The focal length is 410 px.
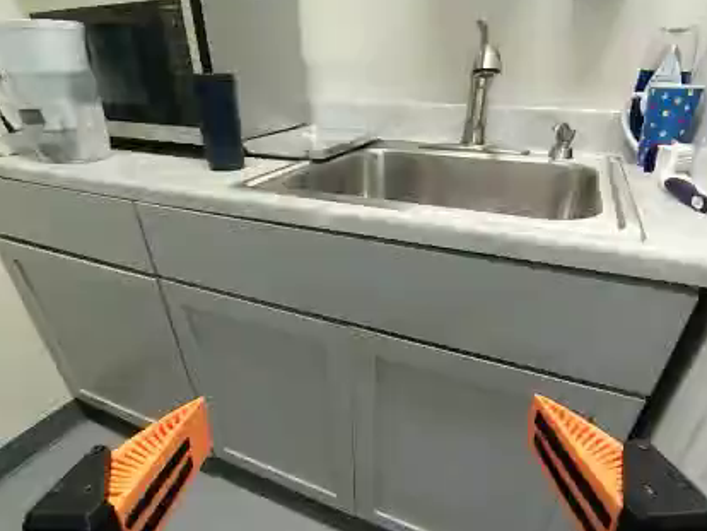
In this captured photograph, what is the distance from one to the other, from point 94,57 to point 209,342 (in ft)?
2.275

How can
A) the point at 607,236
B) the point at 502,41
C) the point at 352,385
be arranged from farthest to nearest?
1. the point at 502,41
2. the point at 352,385
3. the point at 607,236

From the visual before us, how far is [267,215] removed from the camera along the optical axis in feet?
2.271

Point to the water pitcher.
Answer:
[62, 96]

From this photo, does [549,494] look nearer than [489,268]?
No

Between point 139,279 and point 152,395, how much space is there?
361 mm

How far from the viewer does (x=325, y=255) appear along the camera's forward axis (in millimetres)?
663

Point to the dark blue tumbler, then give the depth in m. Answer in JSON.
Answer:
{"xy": [217, 122], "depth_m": 0.823}

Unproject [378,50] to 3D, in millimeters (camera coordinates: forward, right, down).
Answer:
(1136, 66, -548)

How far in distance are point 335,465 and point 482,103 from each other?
0.857 m

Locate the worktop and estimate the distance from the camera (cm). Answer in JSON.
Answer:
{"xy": [188, 186], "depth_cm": 77.5}

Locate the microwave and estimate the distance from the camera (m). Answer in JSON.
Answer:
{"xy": [257, 53], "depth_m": 1.005}

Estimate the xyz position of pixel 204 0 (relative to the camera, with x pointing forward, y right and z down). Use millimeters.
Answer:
(843, -280, -491)

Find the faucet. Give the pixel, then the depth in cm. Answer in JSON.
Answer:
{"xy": [482, 96], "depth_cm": 93.2}

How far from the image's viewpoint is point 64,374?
1256 millimetres

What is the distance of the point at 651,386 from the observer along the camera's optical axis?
50.9 cm

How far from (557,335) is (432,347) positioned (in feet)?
0.596

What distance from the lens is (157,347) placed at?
0.964 metres

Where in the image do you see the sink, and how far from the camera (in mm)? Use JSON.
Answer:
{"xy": [487, 186], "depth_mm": 973}

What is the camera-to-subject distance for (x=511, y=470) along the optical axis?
641 mm

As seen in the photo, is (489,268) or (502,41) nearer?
(489,268)

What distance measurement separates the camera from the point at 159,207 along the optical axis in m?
0.792

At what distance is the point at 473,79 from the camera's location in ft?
3.051
